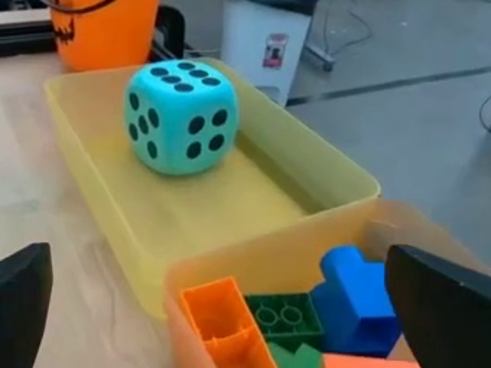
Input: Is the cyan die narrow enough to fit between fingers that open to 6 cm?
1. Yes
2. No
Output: 2. No
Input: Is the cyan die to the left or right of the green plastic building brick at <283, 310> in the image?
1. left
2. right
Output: 1. left
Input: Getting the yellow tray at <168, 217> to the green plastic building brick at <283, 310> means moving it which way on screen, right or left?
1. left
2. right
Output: 2. right
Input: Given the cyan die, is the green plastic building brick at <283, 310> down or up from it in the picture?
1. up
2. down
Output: 2. down
